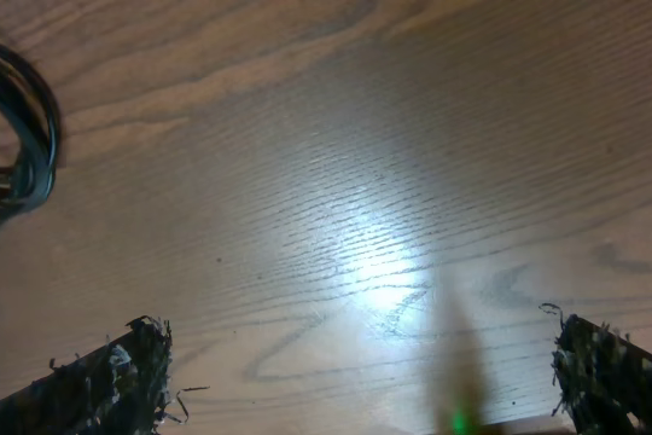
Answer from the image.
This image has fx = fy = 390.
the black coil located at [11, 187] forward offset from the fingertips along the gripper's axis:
200 mm
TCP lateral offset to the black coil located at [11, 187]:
left: 258 mm
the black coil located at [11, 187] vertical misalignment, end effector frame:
down: 31 mm
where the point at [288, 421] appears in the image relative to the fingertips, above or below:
below
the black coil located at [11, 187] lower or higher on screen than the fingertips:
higher
